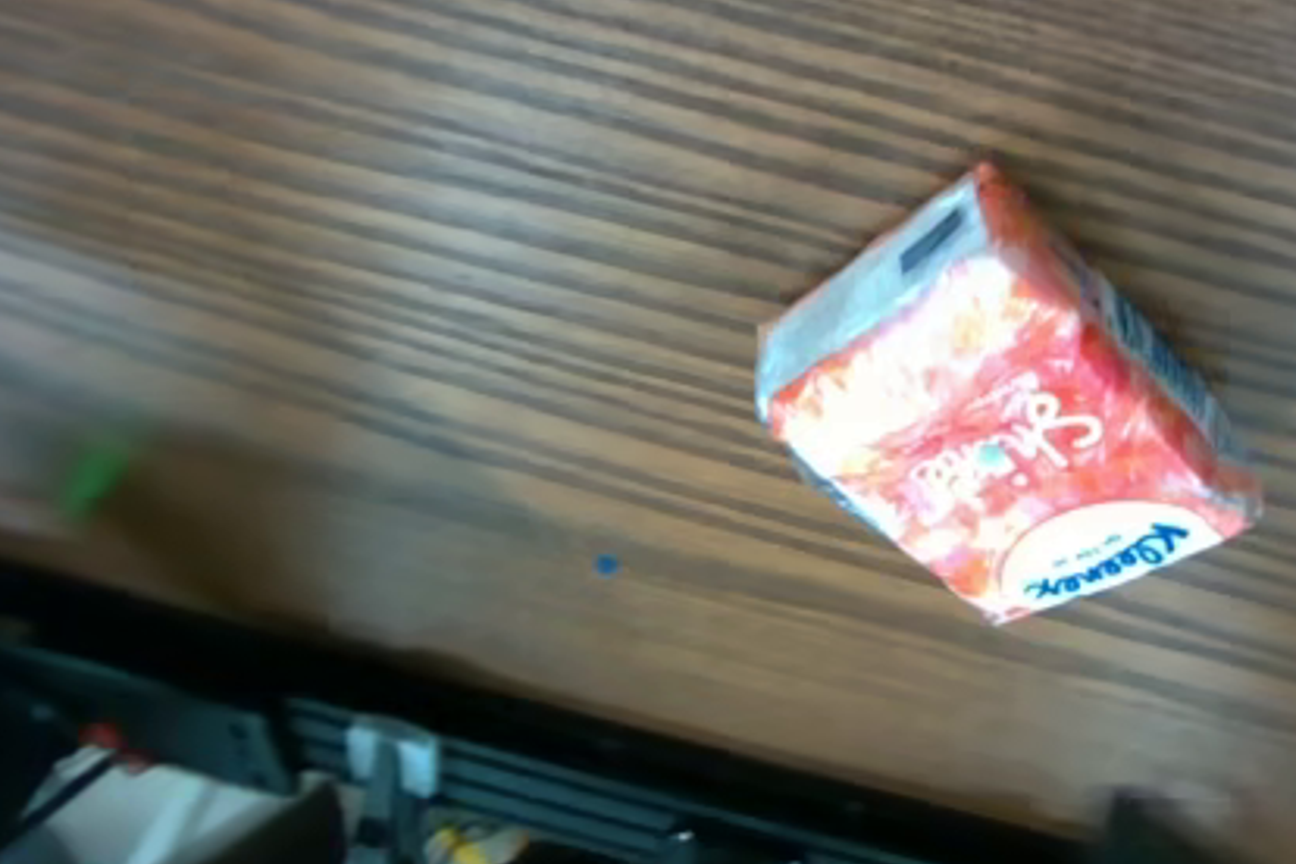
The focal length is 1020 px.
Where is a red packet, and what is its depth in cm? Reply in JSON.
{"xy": [984, 402], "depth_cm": 16.0}
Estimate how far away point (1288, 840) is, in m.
0.283
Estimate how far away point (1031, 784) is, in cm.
29.1
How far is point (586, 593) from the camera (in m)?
0.269
